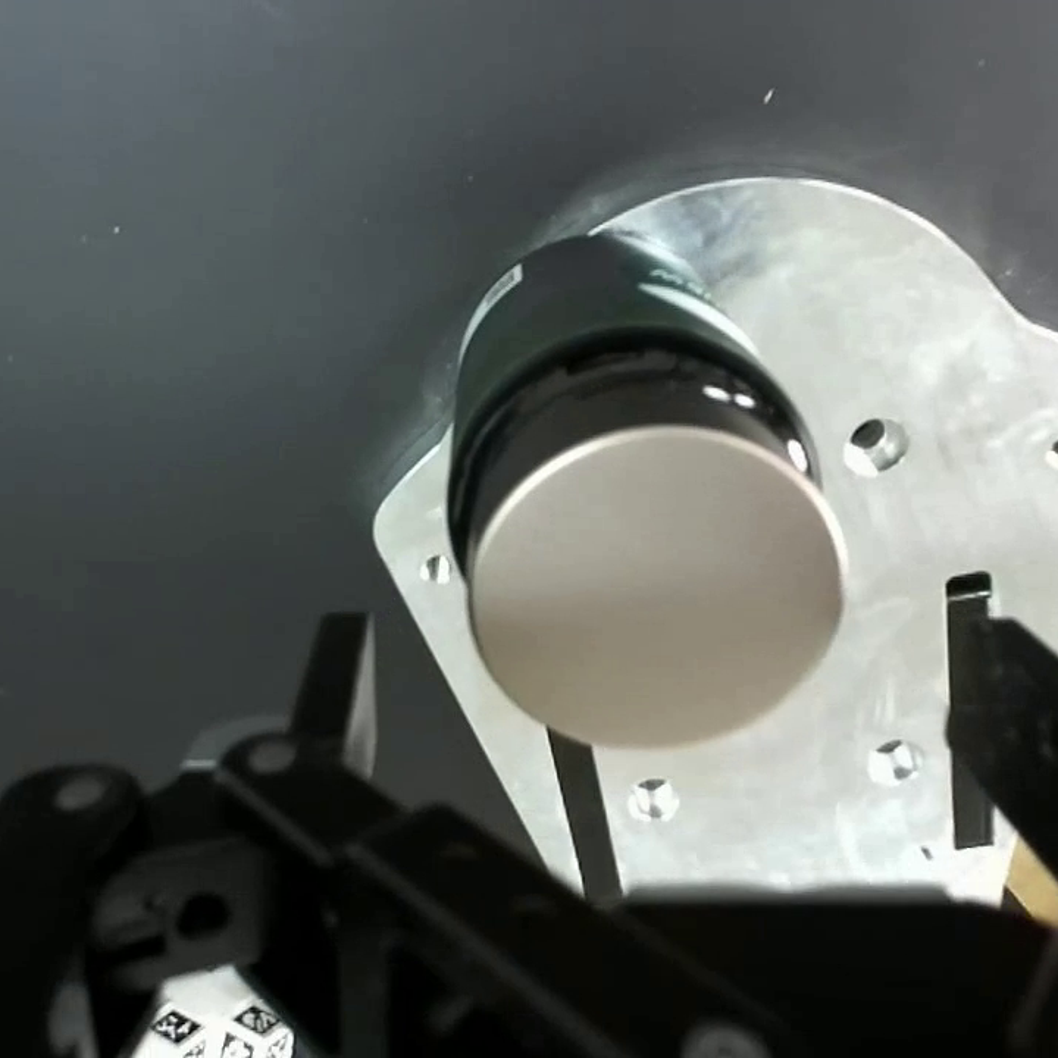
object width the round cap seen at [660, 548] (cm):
5.3
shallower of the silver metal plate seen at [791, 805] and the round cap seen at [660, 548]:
round cap
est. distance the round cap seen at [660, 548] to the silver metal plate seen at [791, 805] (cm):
19.1
